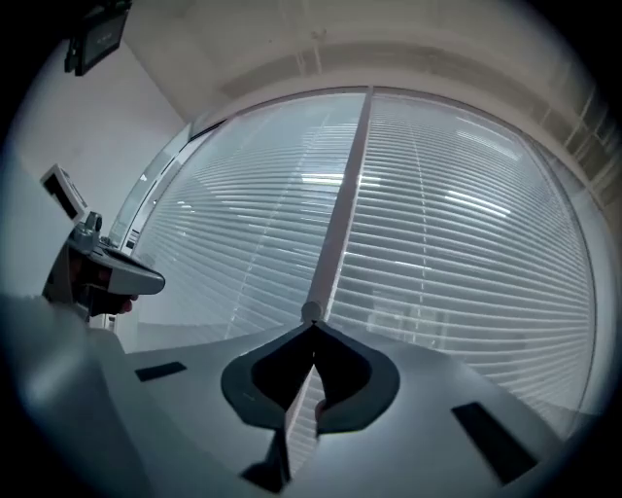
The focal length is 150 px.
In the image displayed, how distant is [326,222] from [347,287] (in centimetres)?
12.5

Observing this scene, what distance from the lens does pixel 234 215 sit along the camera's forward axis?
355 millimetres

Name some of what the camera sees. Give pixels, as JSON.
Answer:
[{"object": "knob", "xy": [311, 312]}]

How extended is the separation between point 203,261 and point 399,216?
1.479 ft

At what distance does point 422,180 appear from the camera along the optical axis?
24.4 cm

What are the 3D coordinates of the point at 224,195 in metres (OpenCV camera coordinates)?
(-0.273, -0.162, 0.409)

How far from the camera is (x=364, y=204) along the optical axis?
0.836 ft

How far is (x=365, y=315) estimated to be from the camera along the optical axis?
7.37 inches

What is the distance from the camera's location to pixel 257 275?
0.268 m

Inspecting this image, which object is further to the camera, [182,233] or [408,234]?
[182,233]

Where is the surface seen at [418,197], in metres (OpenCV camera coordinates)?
(0.200, -0.091, 0.232)

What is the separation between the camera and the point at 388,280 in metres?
0.198

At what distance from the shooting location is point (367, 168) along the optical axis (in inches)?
11.35

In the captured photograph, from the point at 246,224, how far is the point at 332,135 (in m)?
0.364

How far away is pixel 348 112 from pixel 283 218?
0.511m

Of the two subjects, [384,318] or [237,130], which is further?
[237,130]

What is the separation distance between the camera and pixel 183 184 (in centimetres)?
57.5

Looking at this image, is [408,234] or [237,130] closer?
[408,234]
